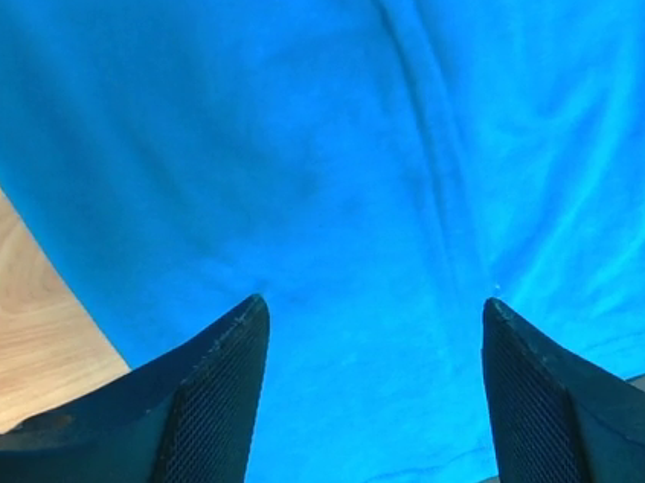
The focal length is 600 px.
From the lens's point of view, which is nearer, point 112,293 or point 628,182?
point 112,293

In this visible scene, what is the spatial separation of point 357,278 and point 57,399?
0.313 feet

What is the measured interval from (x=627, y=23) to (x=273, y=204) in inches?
4.83

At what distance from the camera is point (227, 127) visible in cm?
15.5

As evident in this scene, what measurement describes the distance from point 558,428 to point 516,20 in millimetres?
123

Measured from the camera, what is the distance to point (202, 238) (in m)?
0.17

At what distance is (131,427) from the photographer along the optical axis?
0.07 metres

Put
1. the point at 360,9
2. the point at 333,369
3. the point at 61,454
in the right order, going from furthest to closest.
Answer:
the point at 333,369, the point at 360,9, the point at 61,454

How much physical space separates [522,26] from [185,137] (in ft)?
0.33

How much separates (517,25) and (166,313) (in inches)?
5.16

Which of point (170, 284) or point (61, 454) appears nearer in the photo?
point (61, 454)

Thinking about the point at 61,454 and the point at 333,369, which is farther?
the point at 333,369

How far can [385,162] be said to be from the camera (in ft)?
0.57

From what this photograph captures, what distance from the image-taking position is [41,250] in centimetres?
15.8

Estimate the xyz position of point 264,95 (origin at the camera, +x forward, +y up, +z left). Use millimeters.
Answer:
(152, 37, 14)

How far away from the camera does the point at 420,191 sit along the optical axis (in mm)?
182

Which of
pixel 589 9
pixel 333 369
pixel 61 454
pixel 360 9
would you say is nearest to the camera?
pixel 61 454

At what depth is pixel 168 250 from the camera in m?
0.17

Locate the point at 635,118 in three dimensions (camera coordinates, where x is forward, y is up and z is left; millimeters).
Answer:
(194, 42, -107)

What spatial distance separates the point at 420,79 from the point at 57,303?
11.6cm

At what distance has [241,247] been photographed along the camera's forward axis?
0.17 meters

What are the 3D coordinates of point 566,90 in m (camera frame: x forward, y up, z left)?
(0.181, 0.048, -0.077)

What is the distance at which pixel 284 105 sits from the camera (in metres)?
0.16
